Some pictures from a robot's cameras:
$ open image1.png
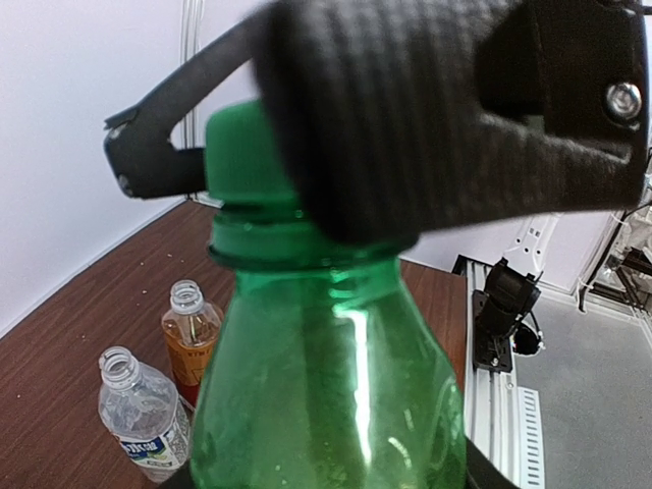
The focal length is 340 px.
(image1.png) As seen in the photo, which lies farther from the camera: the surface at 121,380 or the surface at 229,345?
surface at 121,380
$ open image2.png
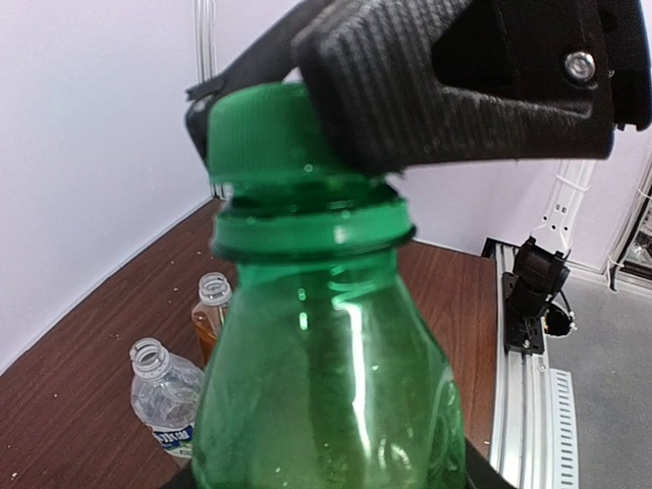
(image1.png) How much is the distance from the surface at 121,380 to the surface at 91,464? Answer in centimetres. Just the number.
21.5
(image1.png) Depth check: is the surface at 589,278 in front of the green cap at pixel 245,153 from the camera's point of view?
no
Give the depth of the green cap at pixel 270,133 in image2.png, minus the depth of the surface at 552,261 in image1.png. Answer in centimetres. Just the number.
-61.9
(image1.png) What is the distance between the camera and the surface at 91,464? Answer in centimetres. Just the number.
27.7
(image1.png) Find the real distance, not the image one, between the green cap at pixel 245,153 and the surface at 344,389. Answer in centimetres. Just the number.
4.3
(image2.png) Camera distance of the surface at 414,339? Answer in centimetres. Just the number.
5.7
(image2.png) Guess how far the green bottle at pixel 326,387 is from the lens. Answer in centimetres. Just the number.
5.0
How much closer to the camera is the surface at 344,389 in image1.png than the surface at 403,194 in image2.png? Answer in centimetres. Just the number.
68.6
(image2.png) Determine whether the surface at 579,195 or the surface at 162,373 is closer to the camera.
surface at 162,373
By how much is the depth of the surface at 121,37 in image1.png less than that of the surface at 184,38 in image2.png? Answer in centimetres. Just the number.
14.5
